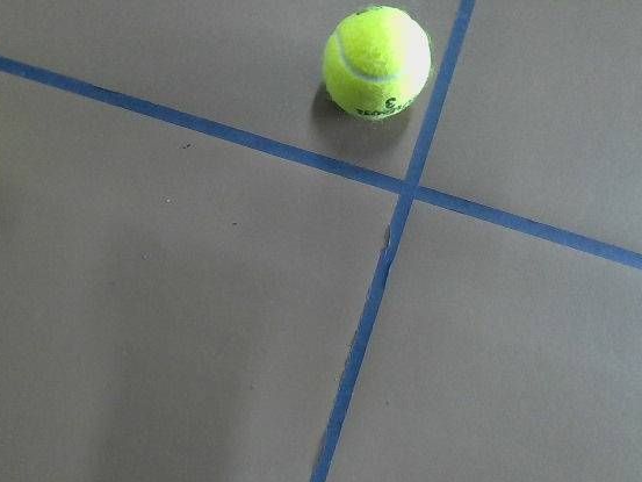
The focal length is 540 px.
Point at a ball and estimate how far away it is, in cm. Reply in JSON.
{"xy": [377, 51], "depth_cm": 31.7}
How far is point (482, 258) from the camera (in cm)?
37.5
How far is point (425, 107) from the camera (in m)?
0.38
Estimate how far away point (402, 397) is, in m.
0.37
